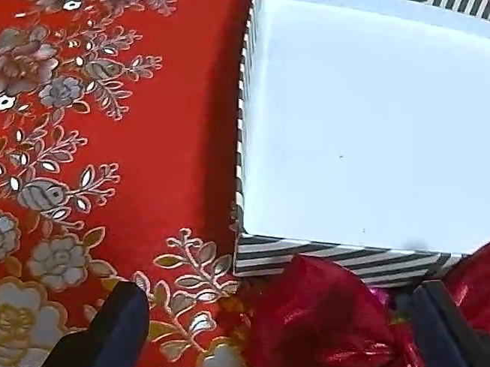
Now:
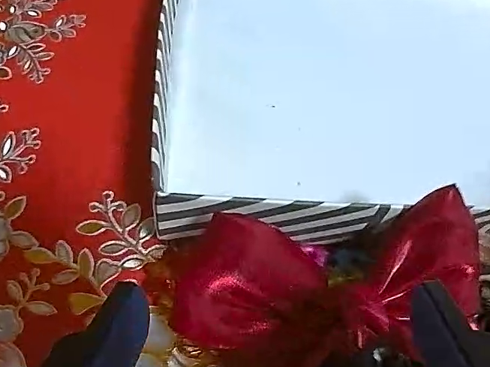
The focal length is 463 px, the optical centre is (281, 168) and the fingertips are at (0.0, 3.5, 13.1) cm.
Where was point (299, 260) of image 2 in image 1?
[367, 301]
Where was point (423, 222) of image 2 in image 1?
[479, 271]
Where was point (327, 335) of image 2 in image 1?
out of view
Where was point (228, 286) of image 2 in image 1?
[300, 322]
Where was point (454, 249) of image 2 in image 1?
out of view
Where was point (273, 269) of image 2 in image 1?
[343, 309]
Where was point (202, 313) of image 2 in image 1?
[273, 346]
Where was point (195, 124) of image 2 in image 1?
[270, 169]
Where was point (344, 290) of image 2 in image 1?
[404, 329]
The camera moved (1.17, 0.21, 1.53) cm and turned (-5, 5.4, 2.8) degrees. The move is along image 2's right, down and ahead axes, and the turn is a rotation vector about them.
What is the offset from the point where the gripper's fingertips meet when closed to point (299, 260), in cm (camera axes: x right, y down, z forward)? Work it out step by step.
In image 1: (367, 301)
Lens distortion: too large to triangulate
Depth by eye ≈ 14.4 cm
Right of the camera = (x - centre x) * depth / focal length = (299 - 281) * 14.4 / 463 = 0.6 cm
Down from the camera = (y - centre y) * depth / focal length = (260 - 168) * 14.4 / 463 = 2.9 cm
From the fingertips = (right, down, depth) - fingertips = (0.6, 2.9, 14.4) - (0.0, 3.5, 13.1) = (0.6, -0.6, 1.3) cm
Between the fingers? maybe
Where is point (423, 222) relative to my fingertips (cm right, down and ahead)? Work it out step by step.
In image 1: (479, 271)
Lens distortion: too large to triangulate
Depth by eye ≈ 15.4 cm
Right of the camera ≈ 4.9 cm
Down from the camera ≈ 1.9 cm
From the fingertips = (right, down, depth) - fingertips = (4.9, 1.9, 15.4) - (0.0, 3.5, 13.1) = (4.9, -1.6, 2.3) cm
Between the fingers? no
